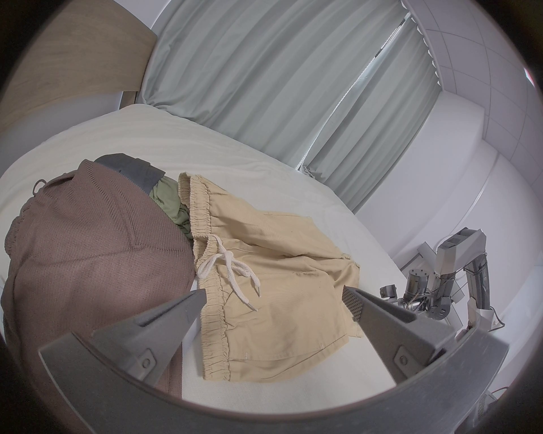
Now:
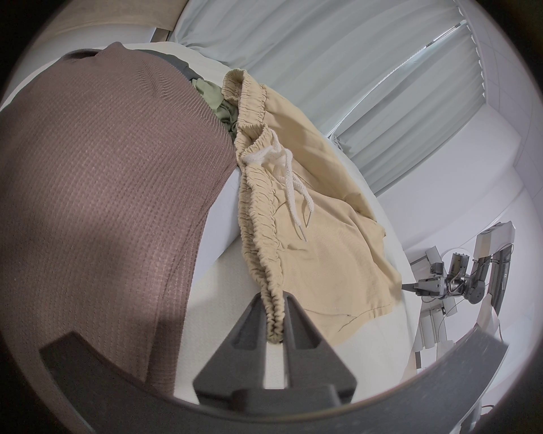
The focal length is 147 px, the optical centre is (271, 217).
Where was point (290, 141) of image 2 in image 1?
[236, 232]
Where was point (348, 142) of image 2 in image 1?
[318, 169]
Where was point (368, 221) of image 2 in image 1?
[331, 261]
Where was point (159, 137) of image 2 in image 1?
[143, 283]
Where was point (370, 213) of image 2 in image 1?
[330, 255]
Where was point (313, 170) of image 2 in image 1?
[262, 247]
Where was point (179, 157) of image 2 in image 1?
[158, 292]
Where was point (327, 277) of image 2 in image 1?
[280, 331]
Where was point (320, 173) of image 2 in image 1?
[268, 247]
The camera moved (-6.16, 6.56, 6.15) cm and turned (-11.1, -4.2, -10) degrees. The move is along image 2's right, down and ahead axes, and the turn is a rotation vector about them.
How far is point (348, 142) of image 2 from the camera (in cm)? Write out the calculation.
Match in image 1: (318, 169)
Lens distortion: too large to triangulate
Estimated depth ≈ 123.1 cm
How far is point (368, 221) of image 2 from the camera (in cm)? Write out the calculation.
Match in image 1: (331, 261)
Lens distortion: too large to triangulate
Estimated depth ≈ 29.0 cm
